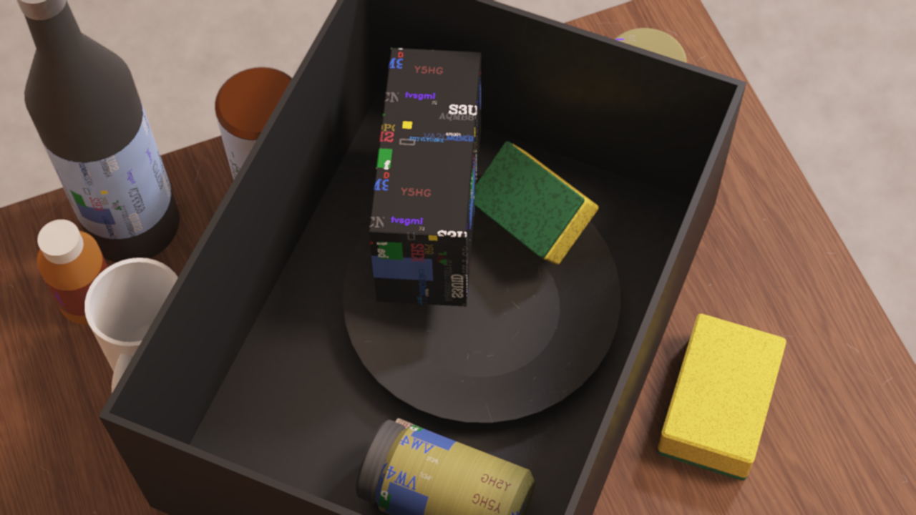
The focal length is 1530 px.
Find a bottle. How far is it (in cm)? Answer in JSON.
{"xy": [69, 266], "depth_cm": 112.3}
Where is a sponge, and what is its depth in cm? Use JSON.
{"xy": [721, 397], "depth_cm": 110.9}
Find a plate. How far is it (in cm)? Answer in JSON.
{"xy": [499, 333], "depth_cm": 117.2}
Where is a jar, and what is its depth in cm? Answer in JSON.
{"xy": [439, 476], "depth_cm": 105.4}
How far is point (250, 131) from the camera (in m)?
1.127
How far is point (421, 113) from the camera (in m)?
1.110
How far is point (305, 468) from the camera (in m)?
1.126
